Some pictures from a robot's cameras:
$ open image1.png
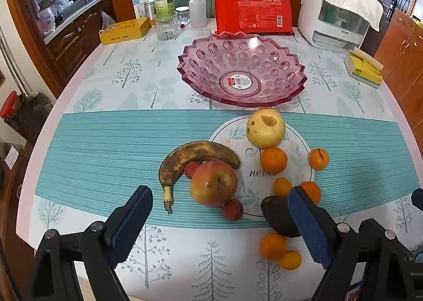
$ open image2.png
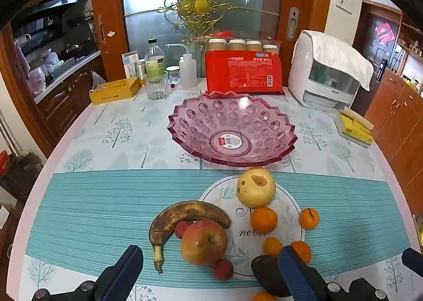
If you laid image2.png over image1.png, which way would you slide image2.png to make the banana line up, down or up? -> up
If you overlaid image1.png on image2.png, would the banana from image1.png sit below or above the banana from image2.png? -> above
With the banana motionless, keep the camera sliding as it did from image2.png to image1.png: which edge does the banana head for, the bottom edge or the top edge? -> the top edge
